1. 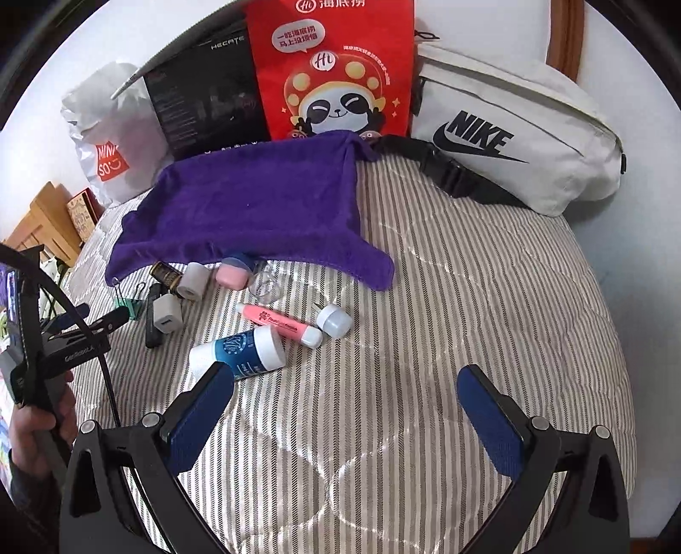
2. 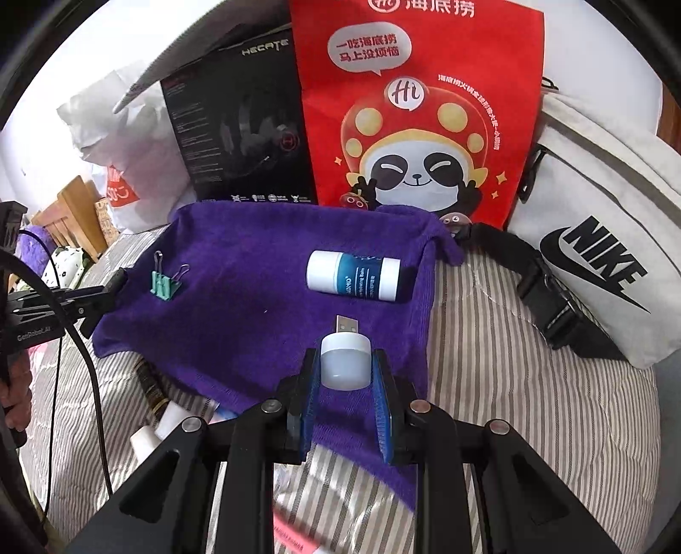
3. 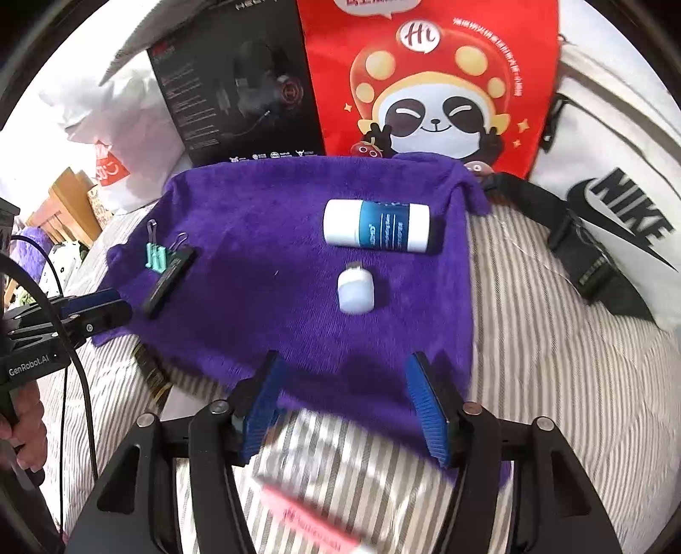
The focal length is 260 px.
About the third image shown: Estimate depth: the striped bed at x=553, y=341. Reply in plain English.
Roughly 14.5 cm from the viewpoint.
